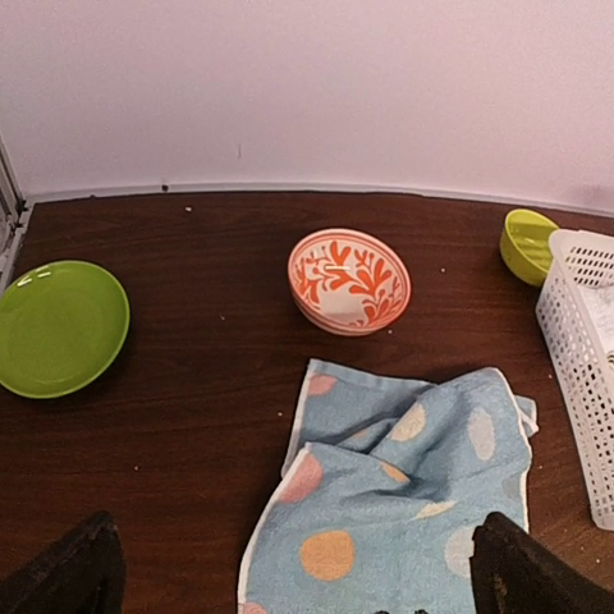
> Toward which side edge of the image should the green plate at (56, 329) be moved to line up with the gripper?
Right.
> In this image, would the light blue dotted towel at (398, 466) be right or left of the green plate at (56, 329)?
Right.
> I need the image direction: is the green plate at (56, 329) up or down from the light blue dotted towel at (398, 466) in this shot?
Up.
